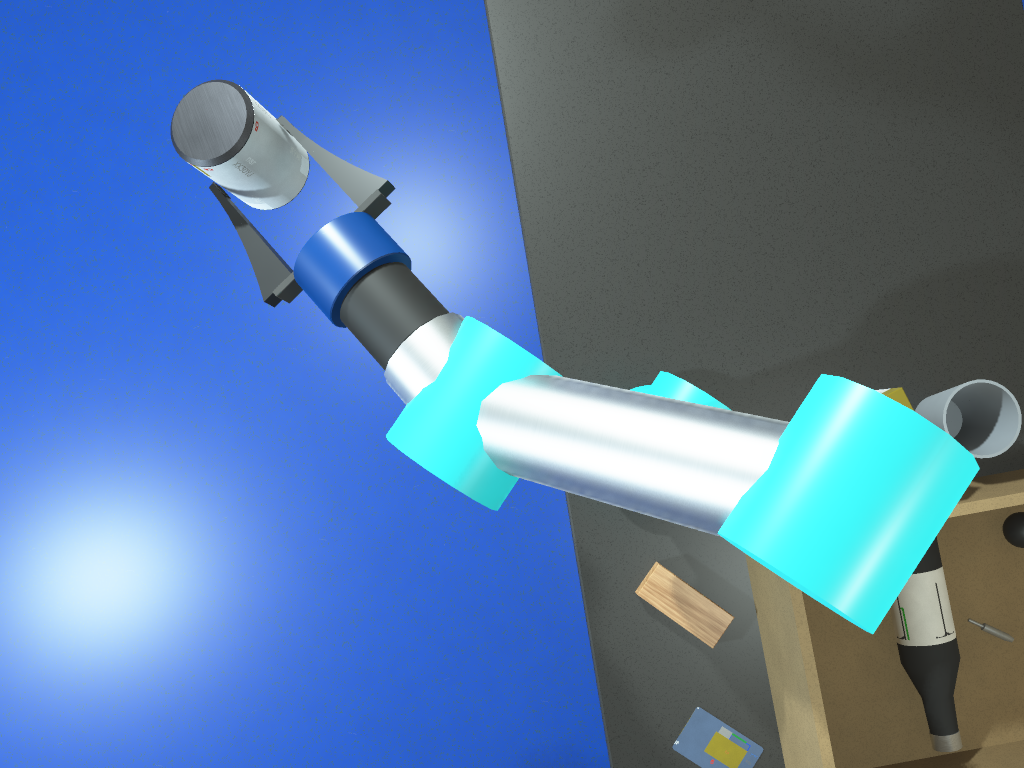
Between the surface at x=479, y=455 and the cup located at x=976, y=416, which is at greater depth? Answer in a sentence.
Given the surface at x=479, y=455 and the cup located at x=976, y=416, the farther one from the lens is the cup located at x=976, y=416.
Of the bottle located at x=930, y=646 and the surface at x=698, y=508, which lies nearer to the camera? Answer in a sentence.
Of the bottle located at x=930, y=646 and the surface at x=698, y=508, the shallower in depth is the surface at x=698, y=508.
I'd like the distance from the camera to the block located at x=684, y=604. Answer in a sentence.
As far as I can tell, the block located at x=684, y=604 is 43.4 inches from the camera.
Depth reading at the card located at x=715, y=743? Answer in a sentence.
From where the picture was taken, the card located at x=715, y=743 is about 43.9 inches away.
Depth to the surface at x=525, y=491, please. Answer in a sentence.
The surface at x=525, y=491 appears at a camera distance of 80.9 inches.
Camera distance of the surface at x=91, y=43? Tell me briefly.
The surface at x=91, y=43 sits 82.4 inches from the camera.
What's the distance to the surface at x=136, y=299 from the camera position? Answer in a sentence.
As far as I can tell, the surface at x=136, y=299 is 81.5 inches from the camera.
